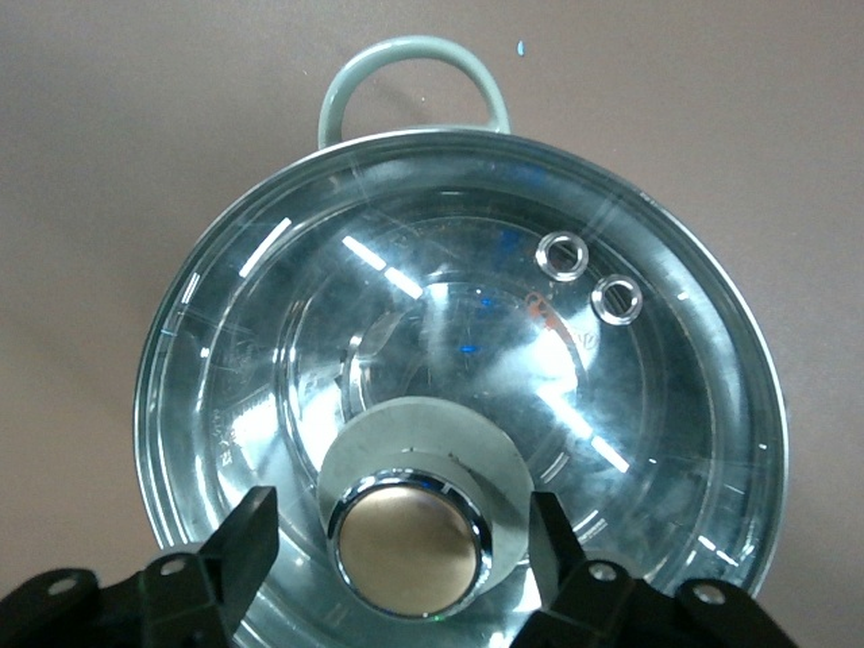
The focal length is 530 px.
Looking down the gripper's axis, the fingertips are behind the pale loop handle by 1.2 in.
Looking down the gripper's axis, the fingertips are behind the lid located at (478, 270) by 2.7 in.
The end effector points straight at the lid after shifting 1.1 in right and 3.2 in up.
